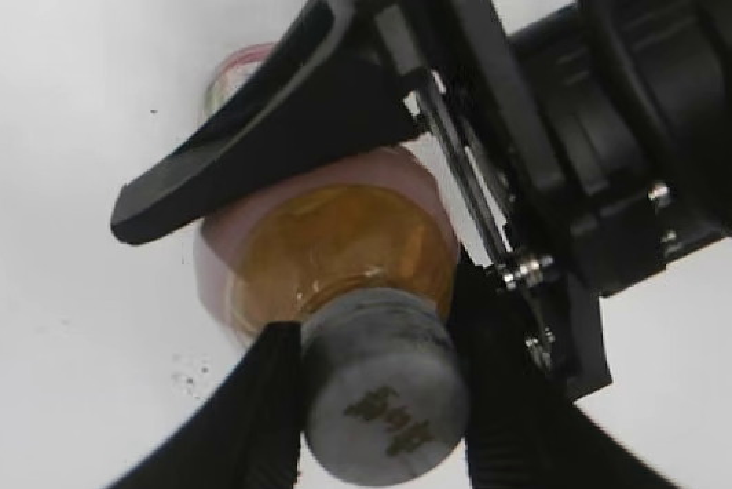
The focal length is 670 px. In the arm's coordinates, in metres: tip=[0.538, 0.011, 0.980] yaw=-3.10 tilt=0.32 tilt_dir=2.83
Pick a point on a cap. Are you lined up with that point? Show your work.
Cap: pixel (384, 404)
Spot straight below the gripper: (387, 380)
Offset right in the image ≈ -0.005 m
Offset up in the image ≈ 0.008 m (measured parallel to the ground, though from here the point appears below the landing spot)
Image right, in the arm's axes = (cos(yaw), sin(yaw)) = (cos(-3.10), sin(-3.10)) = (-0.999, -0.042)
Image up, in the arm's axes = (-sin(yaw), cos(yaw)) = (0.042, -0.999)
Move = offset right * image right + offset up * image up = -0.005 * (-0.999, -0.042) + 0.008 * (0.042, -0.999) = (0.005, -0.008) m
Target = tip + move = (0.538, 0.011) + (0.005, -0.008) = (0.543, 0.003) m
Distance to move = sqrt(0.005^2 + (-0.008)^2) = 0.009 m
Lined up (within 0.02 m)? 0.009 < 0.02, so yes
